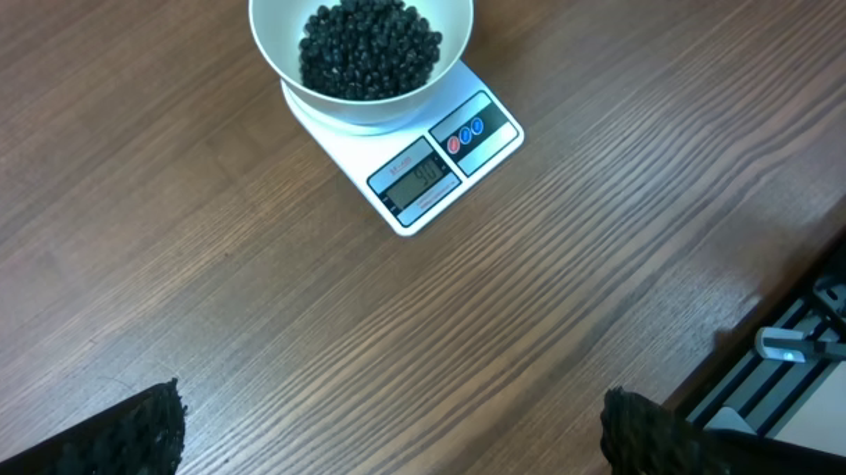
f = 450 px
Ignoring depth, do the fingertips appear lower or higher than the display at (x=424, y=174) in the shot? Lower.
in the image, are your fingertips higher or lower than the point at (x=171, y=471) Higher.
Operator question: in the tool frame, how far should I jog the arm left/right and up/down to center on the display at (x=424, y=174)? Right: 0.018 metres, then down: 0.041 metres.
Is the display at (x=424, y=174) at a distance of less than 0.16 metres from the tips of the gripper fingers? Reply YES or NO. NO.
